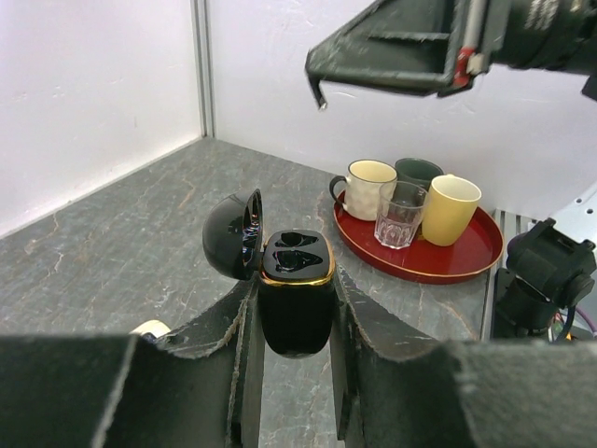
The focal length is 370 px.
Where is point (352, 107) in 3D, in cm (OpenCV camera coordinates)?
(10.3, -25.2, 78.3)

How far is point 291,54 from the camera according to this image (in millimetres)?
784

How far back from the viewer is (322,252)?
129mm

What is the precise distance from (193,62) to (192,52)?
0.021 m

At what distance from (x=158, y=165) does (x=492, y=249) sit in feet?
2.257

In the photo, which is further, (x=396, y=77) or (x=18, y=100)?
(x=18, y=100)

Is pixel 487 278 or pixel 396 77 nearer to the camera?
pixel 396 77

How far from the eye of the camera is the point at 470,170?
74.4 cm

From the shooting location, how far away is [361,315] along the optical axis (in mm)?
93

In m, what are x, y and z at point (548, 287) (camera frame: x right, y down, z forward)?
(0.283, 0.072, 0.420)

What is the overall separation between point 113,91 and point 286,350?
74.0cm

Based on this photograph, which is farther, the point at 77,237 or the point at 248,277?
the point at 77,237

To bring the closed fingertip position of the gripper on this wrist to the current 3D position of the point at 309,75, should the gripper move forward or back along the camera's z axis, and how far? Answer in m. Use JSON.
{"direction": "forward", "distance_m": 0.069}

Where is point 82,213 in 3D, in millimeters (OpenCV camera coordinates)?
(-388, -21, 636)

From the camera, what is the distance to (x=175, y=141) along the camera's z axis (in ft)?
2.930

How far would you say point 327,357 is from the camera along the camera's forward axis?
444 mm

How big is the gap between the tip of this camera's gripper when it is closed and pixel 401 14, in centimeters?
16.3

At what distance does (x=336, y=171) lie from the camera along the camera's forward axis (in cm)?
87.5

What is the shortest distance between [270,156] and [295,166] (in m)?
0.072

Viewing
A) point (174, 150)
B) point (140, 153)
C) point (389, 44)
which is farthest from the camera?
point (174, 150)

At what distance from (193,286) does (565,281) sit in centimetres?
46.7

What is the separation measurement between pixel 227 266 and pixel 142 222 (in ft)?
1.912

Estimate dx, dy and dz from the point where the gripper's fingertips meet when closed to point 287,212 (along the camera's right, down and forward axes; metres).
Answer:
(-0.029, -0.043, 0.539)

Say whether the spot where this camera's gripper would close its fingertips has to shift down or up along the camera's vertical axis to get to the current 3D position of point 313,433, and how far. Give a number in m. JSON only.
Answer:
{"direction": "down", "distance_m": 0.194}

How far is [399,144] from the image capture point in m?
0.777

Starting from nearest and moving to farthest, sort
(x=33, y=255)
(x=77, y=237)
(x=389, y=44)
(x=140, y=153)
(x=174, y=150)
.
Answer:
(x=389, y=44) < (x=33, y=255) < (x=77, y=237) < (x=140, y=153) < (x=174, y=150)

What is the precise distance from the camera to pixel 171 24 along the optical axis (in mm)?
767
